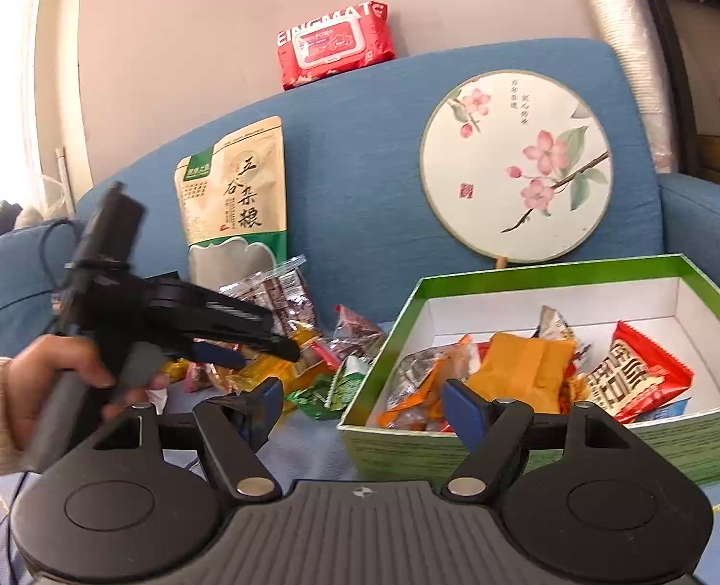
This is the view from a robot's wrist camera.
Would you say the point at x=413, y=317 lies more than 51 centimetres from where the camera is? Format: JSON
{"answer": false}
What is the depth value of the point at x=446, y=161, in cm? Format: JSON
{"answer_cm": 34.9}
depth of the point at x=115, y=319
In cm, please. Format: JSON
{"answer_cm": 17.2}
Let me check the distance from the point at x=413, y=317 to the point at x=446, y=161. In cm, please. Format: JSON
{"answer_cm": 16.8}
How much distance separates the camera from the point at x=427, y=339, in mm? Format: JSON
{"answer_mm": 347}
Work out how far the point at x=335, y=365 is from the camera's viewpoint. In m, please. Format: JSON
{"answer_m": 0.297}
